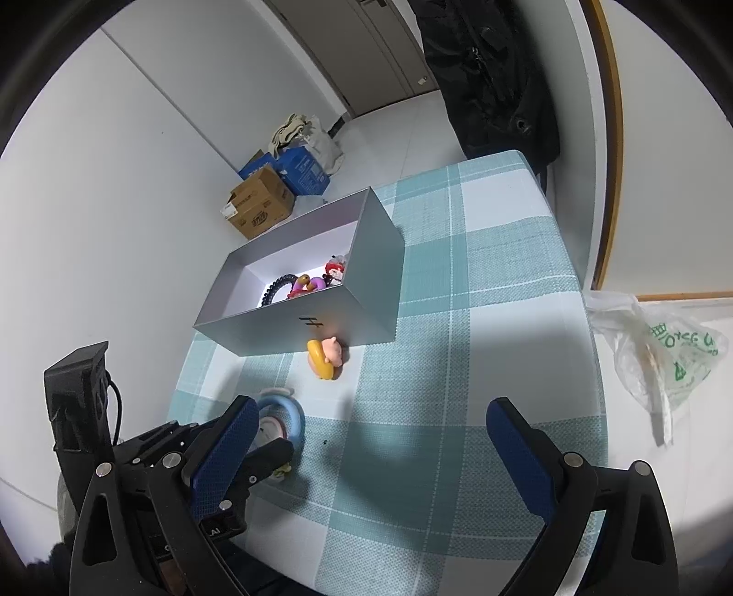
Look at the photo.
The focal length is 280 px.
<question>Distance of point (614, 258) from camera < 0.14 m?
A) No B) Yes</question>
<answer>A)</answer>
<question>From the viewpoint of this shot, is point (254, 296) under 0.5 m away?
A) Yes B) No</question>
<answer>A)</answer>
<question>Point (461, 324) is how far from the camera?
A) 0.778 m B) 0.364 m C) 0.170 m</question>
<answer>C)</answer>
